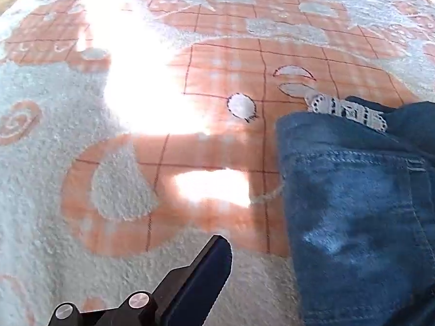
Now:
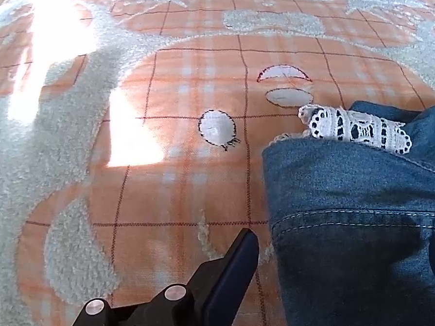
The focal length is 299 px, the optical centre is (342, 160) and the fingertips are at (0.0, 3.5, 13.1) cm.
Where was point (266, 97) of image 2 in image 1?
[280, 88]
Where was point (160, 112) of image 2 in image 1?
[196, 91]
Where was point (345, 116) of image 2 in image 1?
[337, 102]
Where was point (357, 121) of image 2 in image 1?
[346, 106]
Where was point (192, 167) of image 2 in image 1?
[222, 131]
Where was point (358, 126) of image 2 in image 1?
[346, 109]
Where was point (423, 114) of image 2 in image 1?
[400, 108]
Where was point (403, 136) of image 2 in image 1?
[381, 120]
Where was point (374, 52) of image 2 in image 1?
[368, 62]
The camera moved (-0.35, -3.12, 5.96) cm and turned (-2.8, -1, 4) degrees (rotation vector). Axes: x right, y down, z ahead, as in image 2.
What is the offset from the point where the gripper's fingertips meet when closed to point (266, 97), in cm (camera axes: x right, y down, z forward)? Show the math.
Match in image 1: (280, 88)
Lens distortion: small
With the camera's turn undone = (280, 88) rotated by (2.8, 1, -4) degrees = (279, 77)
Parallax in y = 77 - 97 = -20 px
Pixels from centre = 77 - 160 = -83 px
Depth = (focal length * move down - pixels from centre * move ahead) / parallax = (299 * (-3.12) - (-83) * 5.96) / (-20) = (-932.88 - (-494.68)) / (-20) = -438.2 / (-20) = 21.9 cm
Right of the camera ~ -5.8 cm
Down from the camera ~ -4.8 cm
From the fingertips = (right, down, depth) - fingertips = (-5.8, -4.8, 21.9) - (0.0, 3.5, 13.1) = (-5.8, -8.3, 8.8) cm
If I closed now, would that point be between the fingertips? no
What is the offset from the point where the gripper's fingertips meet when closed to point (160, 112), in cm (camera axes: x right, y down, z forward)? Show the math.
Match in image 1: (196, 91)
Lens distortion: too large to triangulate
Estimated depth ~ 17.4 cm
Right of the camera ~ -12.4 cm
Down from the camera ~ -3.2 cm
From the fingertips = (right, down, depth) - fingertips = (-12.4, -3.2, 17.4) - (0.0, 3.5, 13.1) = (-12.4, -6.7, 4.3) cm
If I closed now, would that point be between the fingertips? no
